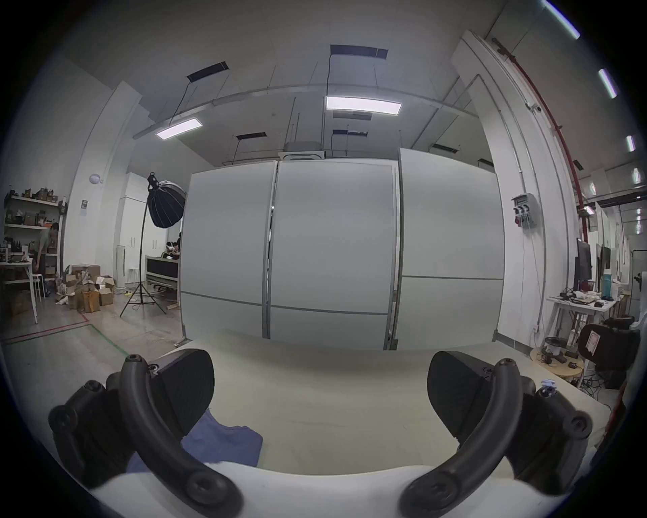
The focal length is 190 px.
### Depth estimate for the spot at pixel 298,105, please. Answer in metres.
4.4 metres

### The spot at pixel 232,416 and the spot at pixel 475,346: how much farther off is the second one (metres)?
0.5 metres

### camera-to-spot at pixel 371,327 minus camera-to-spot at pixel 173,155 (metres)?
-3.7 metres

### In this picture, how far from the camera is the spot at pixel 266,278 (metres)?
1.5 metres

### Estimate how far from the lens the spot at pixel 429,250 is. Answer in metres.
1.4 metres

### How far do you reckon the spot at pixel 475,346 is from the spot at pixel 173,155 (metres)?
9.2 metres

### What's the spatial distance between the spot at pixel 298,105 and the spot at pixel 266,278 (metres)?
5.5 metres

